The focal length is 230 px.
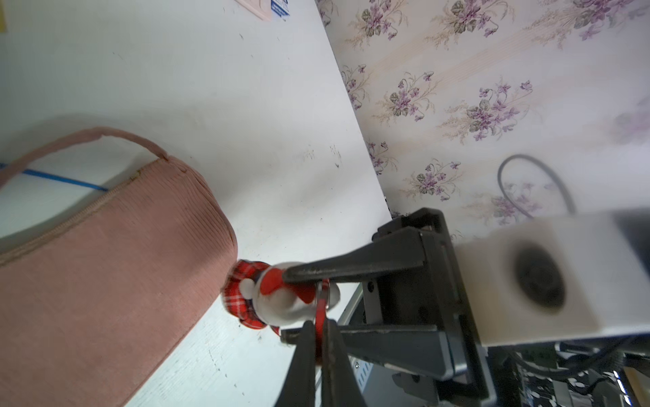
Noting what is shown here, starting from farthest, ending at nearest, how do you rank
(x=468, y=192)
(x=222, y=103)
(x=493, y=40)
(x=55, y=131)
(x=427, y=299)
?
1. (x=468, y=192)
2. (x=493, y=40)
3. (x=222, y=103)
4. (x=55, y=131)
5. (x=427, y=299)

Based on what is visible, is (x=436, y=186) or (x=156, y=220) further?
(x=436, y=186)

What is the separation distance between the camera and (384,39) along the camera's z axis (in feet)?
2.00

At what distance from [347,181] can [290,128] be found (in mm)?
183

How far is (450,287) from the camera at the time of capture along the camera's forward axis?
0.432 ft

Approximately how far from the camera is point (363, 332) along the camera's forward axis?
0.12 meters

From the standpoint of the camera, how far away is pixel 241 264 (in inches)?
6.09

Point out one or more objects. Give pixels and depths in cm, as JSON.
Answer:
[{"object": "decoration", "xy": [278, 302], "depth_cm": 12.4}]

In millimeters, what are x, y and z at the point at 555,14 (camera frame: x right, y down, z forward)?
(463, -344, 450)

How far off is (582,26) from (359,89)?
0.46m

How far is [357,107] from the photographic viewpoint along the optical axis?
711 millimetres

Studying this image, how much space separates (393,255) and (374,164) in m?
0.66

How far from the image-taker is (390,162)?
2.380ft

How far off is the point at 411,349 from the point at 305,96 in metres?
0.45

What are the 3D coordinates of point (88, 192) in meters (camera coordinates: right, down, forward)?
(-0.210, -0.007, 0.206)

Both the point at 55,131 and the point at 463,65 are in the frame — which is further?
the point at 463,65

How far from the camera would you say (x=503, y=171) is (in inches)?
23.08

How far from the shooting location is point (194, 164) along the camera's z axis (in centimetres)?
28.1
